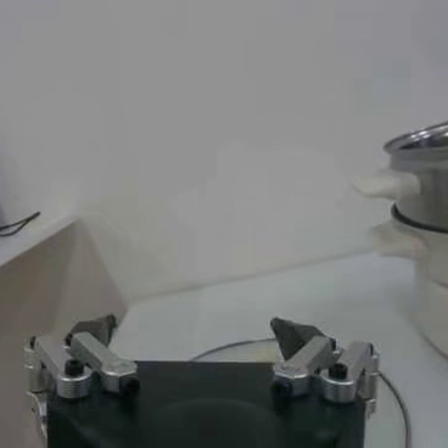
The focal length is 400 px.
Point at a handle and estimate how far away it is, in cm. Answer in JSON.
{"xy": [395, 185], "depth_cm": 37.2}
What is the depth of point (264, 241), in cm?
76.9
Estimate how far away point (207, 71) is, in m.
0.724
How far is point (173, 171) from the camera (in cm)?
76.8
